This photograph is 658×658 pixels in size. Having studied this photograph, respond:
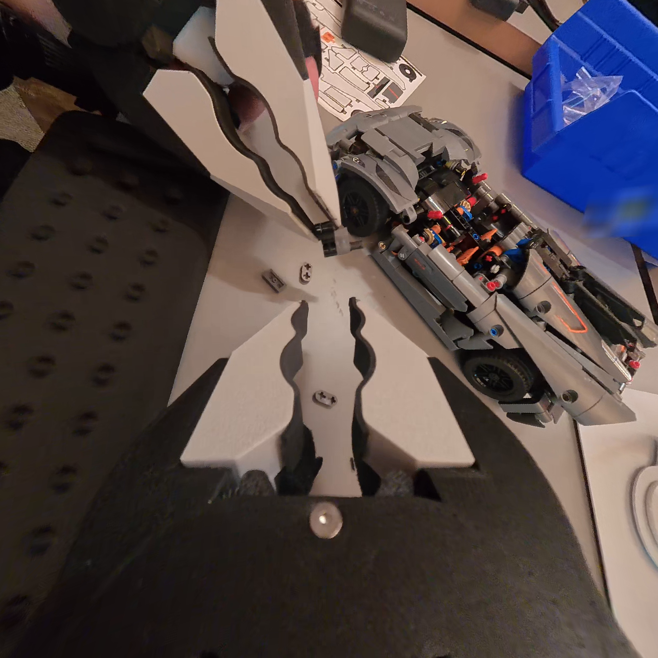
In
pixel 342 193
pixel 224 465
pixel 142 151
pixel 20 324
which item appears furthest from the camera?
pixel 342 193

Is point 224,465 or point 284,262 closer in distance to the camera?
point 224,465

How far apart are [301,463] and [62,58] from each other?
0.305 meters

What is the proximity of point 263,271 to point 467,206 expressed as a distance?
7.05 inches

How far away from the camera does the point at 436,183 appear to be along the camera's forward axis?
21.0 cm

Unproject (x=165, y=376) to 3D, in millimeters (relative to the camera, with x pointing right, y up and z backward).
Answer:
(-85, -24, -143)

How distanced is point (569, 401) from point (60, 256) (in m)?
0.300

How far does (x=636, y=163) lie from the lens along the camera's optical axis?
11.24 inches

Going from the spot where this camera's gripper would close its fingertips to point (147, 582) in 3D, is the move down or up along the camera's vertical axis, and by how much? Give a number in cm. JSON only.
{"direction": "down", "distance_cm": 5.4}

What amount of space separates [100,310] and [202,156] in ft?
0.300

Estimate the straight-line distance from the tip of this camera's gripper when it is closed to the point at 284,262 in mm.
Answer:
67

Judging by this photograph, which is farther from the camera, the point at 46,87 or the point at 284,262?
the point at 46,87

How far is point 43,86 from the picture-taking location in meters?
0.411

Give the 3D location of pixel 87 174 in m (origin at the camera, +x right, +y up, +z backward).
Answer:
(-0.134, 0.086, -0.154)

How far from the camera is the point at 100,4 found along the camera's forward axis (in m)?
0.109

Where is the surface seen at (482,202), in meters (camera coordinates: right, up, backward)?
(0.133, 0.110, -0.238)

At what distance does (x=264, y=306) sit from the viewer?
0.187m

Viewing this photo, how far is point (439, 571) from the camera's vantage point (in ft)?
0.143

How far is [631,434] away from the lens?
0.858 ft

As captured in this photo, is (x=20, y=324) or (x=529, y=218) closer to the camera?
(x=20, y=324)

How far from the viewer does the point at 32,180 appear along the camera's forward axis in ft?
0.473

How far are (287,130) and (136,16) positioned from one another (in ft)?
0.226

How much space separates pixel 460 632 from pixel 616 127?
0.413 meters

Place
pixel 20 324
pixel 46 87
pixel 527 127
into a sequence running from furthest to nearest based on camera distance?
pixel 46 87
pixel 527 127
pixel 20 324

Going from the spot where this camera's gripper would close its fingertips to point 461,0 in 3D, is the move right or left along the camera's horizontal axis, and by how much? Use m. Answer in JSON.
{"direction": "right", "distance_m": 0.170}

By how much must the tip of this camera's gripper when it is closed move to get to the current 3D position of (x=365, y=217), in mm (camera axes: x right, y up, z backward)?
(27, 68, -52)

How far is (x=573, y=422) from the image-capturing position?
246mm
